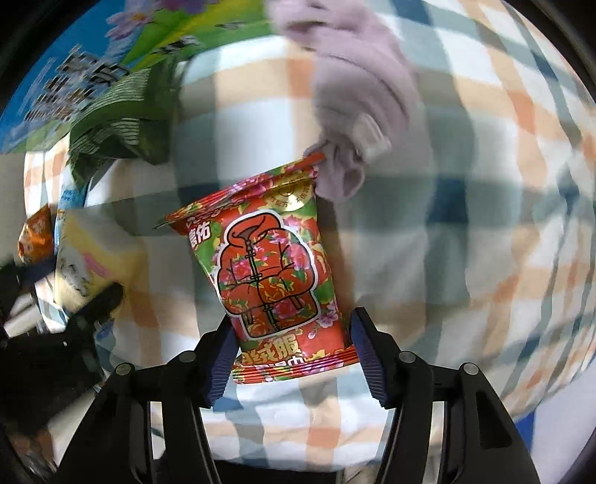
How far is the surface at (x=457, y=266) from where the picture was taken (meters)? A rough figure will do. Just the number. 0.11
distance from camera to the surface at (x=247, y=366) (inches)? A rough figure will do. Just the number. 4
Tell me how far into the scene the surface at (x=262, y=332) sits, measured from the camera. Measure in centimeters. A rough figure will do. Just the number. 11
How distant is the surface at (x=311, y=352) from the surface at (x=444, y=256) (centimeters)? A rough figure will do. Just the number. 9
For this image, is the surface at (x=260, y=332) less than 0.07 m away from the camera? no
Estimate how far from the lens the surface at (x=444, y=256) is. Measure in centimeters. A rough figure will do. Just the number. 11
